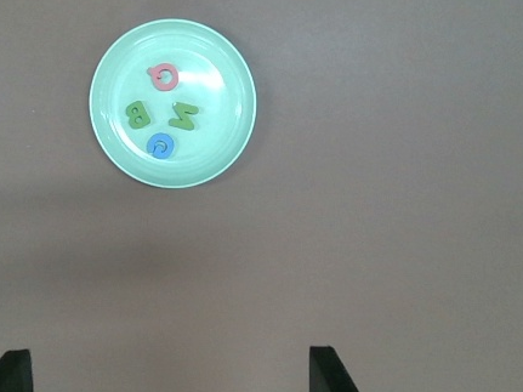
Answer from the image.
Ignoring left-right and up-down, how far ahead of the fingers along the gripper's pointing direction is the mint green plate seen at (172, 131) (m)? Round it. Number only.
0.43
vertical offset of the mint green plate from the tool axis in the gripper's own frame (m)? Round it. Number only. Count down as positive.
-0.08
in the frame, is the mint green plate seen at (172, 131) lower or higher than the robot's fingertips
higher
